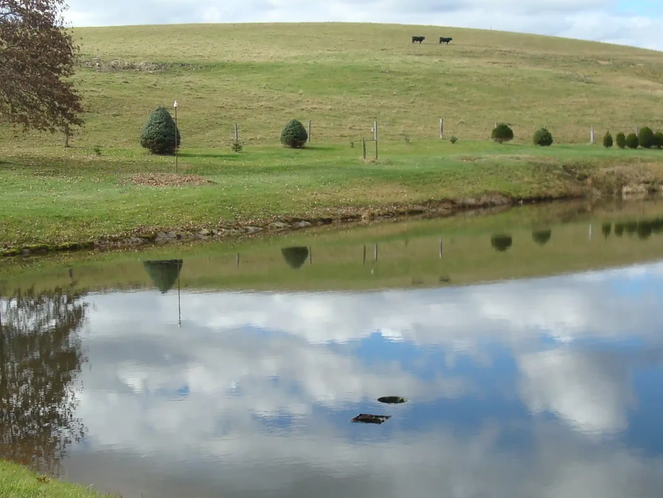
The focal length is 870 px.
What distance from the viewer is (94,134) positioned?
49.5 m

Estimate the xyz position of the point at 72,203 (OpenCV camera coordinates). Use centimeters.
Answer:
(-893, -156, 2946)

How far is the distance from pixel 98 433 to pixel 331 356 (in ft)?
16.3

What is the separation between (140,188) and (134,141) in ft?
51.0

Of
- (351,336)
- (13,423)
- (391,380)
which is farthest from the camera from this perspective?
(351,336)

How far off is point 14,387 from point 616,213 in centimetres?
3046

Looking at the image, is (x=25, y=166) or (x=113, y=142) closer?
(x=25, y=166)

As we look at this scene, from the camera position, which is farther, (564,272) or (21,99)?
(21,99)

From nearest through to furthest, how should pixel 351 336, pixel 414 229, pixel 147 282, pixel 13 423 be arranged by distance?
pixel 13 423 → pixel 351 336 → pixel 147 282 → pixel 414 229

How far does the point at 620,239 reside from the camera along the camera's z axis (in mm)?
30209

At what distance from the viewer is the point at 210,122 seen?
5416 cm

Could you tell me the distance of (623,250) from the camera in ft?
90.8

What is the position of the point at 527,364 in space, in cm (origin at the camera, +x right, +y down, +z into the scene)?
(317, 188, 1429)

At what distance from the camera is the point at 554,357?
1482cm

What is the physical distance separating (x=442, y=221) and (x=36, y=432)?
997 inches

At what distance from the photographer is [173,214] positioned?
2987 cm

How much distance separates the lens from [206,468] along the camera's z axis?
380 inches

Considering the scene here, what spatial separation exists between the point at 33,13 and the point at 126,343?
25.3 m

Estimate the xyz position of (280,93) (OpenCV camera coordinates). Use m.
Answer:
(-3.81, -11.42, 64.23)

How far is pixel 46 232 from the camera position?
1043 inches

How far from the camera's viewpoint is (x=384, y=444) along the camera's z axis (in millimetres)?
10441

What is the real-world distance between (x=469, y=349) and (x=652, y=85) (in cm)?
7162

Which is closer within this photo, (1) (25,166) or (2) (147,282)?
(2) (147,282)
